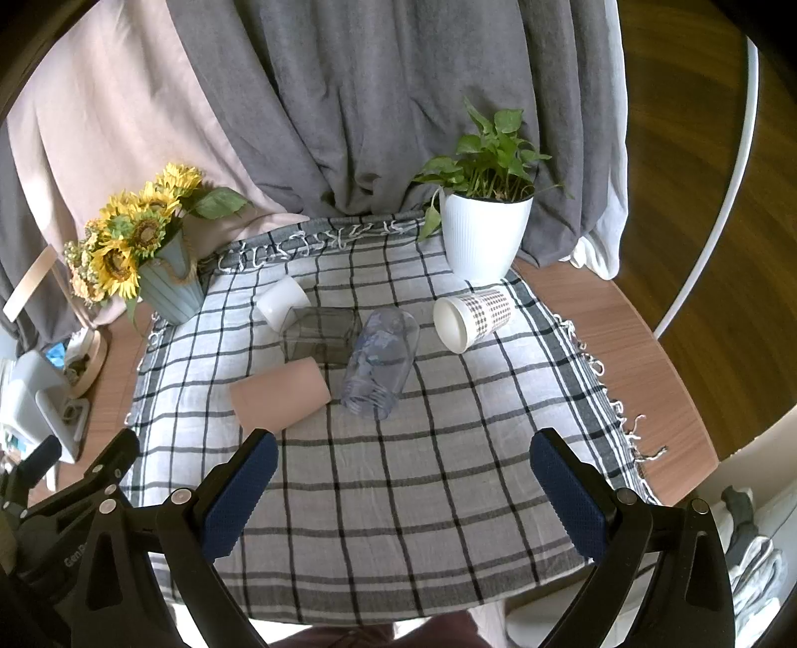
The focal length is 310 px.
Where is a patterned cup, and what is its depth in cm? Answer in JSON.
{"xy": [466, 318], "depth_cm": 35.4}
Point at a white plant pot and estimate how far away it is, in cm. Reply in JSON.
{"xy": [482, 233], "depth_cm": 39.8}
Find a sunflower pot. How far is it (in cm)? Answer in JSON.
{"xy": [170, 284], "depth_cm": 40.5}
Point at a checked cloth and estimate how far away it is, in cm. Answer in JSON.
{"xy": [422, 511], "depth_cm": 27.9}
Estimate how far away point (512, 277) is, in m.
0.487
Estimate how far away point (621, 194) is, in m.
0.385
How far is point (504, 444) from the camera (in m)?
0.318
